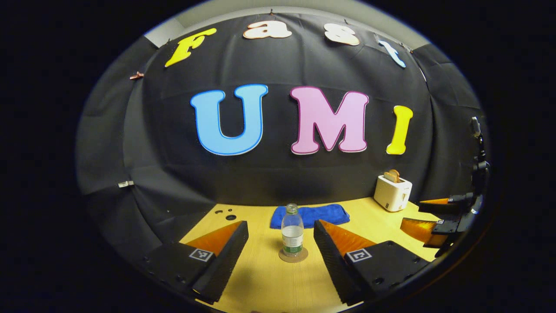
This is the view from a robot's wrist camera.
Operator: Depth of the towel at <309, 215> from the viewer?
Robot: 495mm
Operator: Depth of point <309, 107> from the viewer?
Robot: 467mm
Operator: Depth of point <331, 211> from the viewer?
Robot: 506mm
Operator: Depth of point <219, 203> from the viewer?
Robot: 600mm
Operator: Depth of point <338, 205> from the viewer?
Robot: 564mm
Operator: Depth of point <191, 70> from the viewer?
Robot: 418mm
